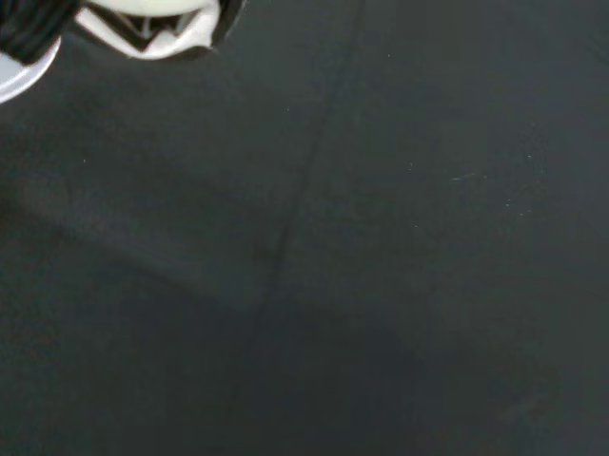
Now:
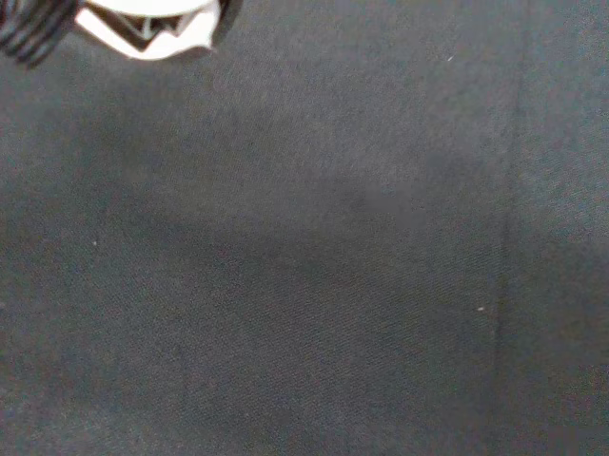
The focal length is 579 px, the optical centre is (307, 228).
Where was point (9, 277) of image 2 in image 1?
[35, 165]
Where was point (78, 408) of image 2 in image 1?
[70, 240]
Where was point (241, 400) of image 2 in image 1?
[155, 254]
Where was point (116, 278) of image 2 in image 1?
[95, 179]
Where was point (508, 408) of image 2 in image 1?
[280, 282]
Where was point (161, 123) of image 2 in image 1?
[128, 99]
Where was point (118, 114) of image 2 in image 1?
[104, 87]
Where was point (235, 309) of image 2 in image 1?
[157, 210]
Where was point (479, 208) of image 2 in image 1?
[288, 188]
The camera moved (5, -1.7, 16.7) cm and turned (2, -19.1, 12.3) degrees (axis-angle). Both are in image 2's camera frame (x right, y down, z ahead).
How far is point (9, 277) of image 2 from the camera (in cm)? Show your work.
Same point in image 1: (35, 165)
Lens distortion: small
With the camera's turn undone = (35, 165) rotated by (-2, 19.1, -12.3) degrees = (240, 224)
Parallax in x = 240 - 9 = 231 px
Pixels from centre = 240 - 307 = -67 px
Depth = (focal length × move right - pixels from centre × move ahead) / parallax = (579 × 5 - (-67) × 16.7) / 231 = (2895 - (-1118.9)) / 231 = 4013.9 / 231 = 17.4 cm
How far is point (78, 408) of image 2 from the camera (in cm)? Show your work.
Same point in image 1: (70, 240)
Lens distortion: small
With the camera's turn undone = (70, 240) rotated by (-2, 19.1, -12.3) degrees = (283, 286)
Parallax in x = 283 - 78 = 205 px
Pixels from centre = 283 - 307 = -24 px
Depth = (focal length × move right - pixels from centre × move ahead) / parallax = (579 × 5 - (-24) × 16.7) / 205 = (2895 - (-400.8)) / 205 = 3295.8 / 205 = 16.1 cm
